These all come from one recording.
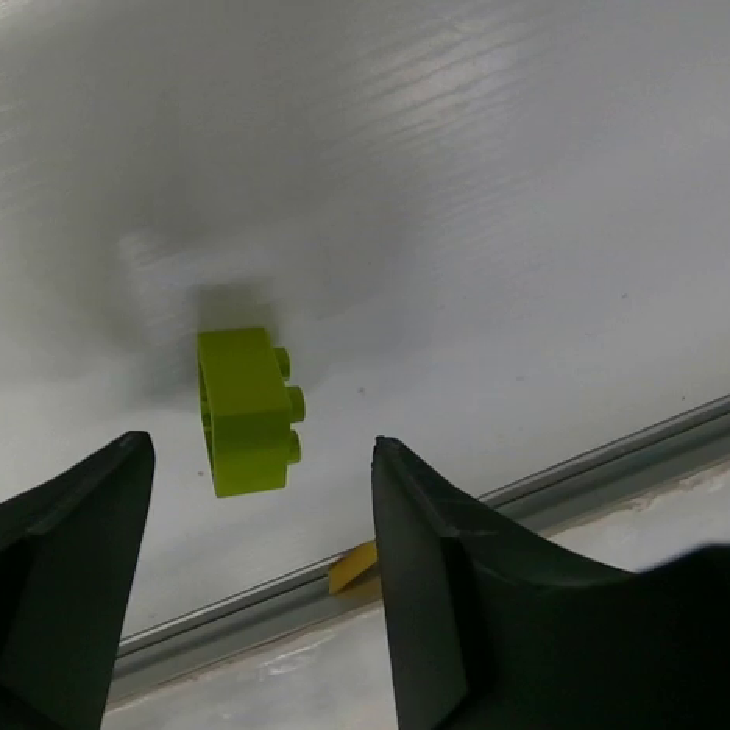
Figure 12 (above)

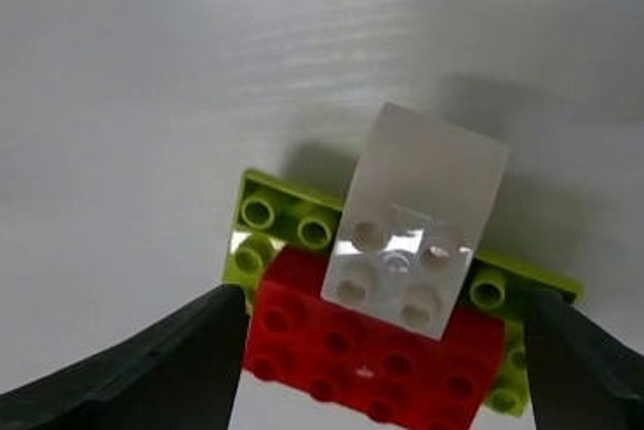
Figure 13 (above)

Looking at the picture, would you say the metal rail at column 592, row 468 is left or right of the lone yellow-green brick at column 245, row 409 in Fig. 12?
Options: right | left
right
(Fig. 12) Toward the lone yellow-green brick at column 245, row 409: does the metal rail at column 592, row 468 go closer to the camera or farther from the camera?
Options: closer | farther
closer
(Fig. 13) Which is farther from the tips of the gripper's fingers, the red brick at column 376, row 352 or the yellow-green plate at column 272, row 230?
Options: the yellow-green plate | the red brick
the yellow-green plate
